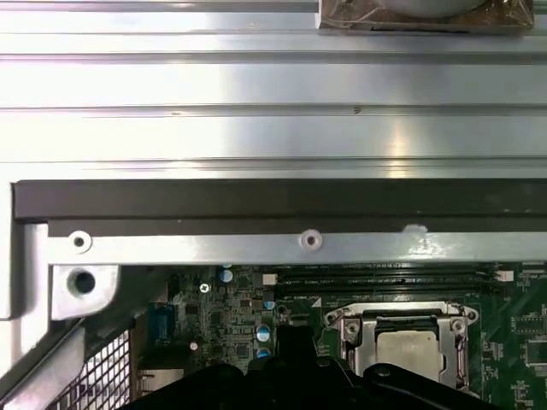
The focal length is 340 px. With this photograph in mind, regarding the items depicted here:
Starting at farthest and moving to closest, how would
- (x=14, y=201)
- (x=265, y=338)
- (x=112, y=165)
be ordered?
(x=112, y=165)
(x=265, y=338)
(x=14, y=201)

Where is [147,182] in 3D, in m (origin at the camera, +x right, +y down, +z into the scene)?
(-0.027, -0.006, 0.074)

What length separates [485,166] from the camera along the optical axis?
0.257m

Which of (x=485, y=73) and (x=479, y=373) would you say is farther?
(x=485, y=73)

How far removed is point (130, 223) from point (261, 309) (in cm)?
16.1

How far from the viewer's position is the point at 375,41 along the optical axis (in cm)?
25.2

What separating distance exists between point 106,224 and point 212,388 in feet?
0.190

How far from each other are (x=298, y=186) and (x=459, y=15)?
0.253 meters

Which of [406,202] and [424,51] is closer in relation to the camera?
[406,202]

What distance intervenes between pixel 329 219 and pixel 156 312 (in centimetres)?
17.2

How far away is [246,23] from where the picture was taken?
25.0 centimetres

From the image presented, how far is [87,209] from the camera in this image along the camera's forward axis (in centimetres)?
7.3

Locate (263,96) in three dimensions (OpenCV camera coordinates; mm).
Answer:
(-6, -83, 251)

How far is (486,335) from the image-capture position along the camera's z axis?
22.3 cm

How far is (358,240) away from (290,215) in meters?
0.016

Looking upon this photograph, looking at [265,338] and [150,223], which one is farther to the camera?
[265,338]

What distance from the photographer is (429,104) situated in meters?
0.255

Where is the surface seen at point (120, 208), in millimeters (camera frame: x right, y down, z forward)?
(-32, 0, 73)

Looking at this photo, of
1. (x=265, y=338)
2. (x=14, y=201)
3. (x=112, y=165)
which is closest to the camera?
(x=14, y=201)

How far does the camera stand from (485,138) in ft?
0.845

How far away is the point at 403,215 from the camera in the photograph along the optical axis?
0.243 ft

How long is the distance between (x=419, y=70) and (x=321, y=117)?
8.2cm

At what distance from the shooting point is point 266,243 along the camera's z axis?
0.074 m
